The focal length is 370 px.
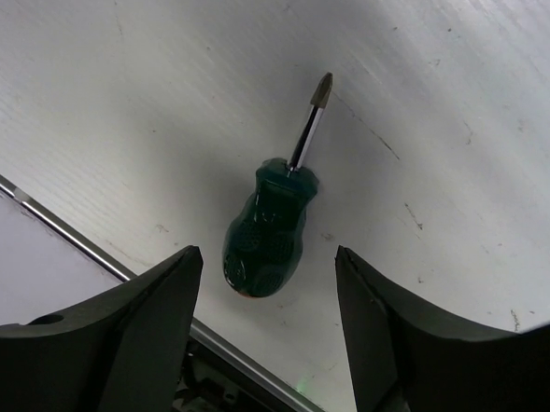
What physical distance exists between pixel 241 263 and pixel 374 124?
7.7 cm

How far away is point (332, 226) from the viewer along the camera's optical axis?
0.170 metres

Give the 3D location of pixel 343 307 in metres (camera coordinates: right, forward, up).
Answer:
(0.025, 0.132, -0.037)

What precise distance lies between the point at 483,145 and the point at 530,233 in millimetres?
47

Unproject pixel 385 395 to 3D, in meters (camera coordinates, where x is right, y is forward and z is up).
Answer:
(0.024, 0.079, -0.042)

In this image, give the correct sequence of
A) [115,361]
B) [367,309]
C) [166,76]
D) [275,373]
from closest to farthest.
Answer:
[115,361]
[367,309]
[166,76]
[275,373]

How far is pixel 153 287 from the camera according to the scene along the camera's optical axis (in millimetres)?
99

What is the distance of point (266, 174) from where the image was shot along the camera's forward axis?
14.0cm

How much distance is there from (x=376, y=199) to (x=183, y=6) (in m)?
0.107

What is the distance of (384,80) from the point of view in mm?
133

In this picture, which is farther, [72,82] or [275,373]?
[275,373]

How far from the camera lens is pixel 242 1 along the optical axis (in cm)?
12.9

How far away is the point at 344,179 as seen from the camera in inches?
6.15

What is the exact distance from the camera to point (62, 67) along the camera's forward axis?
0.158m

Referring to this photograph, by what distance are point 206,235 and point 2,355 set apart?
0.469ft

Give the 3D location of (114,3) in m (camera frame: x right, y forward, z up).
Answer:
(-0.060, 0.139, 0.076)

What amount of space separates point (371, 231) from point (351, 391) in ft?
0.421

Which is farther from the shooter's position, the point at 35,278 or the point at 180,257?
the point at 35,278

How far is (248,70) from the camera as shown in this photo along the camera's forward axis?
0.463ft

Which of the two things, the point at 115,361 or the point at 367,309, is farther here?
the point at 367,309

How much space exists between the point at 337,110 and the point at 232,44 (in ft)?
0.153

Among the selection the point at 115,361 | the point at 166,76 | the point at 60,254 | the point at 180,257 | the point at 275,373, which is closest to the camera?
the point at 115,361

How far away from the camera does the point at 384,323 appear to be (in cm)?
8.1
